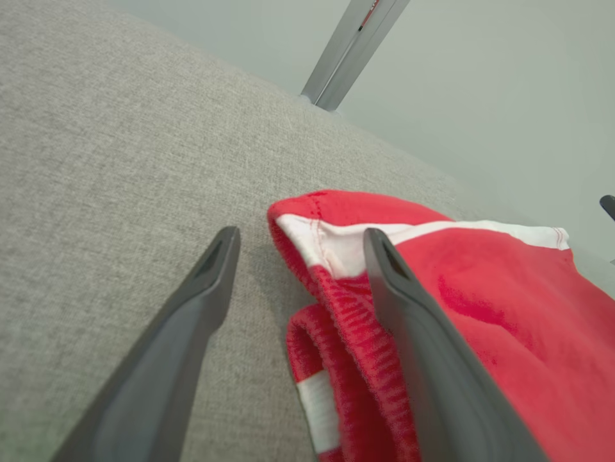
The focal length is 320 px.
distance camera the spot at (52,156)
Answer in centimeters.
Roughly 10.6 cm.
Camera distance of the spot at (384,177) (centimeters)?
About 22.2 cm from the camera.
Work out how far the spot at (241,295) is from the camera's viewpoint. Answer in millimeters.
Looks like 112 mm.
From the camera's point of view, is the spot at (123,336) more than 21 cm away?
Nope.
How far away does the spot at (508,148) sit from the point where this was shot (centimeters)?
Close to 62.4 cm.
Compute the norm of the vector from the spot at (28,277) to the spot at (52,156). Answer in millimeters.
Looks like 48 mm.
